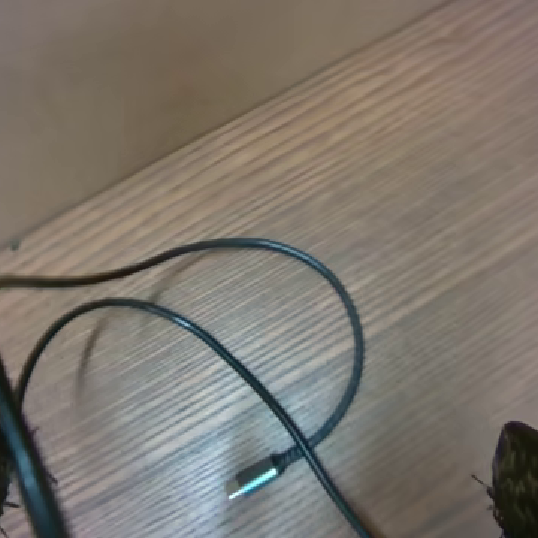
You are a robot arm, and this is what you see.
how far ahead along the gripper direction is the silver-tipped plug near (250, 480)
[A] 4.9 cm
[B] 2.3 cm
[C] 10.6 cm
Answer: C
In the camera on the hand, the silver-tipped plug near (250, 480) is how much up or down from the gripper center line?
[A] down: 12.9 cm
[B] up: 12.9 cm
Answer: A
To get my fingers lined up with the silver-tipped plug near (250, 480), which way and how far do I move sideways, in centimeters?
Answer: Left: 0.6 cm.
